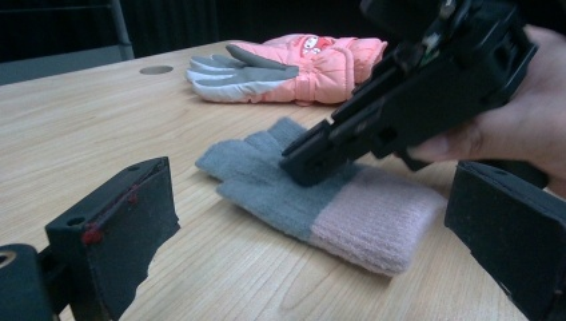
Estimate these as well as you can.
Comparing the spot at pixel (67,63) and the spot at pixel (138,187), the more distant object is the spot at pixel (67,63).
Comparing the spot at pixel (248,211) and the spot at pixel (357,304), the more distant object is the spot at pixel (248,211).
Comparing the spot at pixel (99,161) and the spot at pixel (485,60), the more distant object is the spot at pixel (99,161).
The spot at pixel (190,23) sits 131.6cm from the camera.
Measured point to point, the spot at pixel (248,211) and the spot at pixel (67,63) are 158.1cm apart.
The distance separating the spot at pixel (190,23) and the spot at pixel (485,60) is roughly 142.7cm.
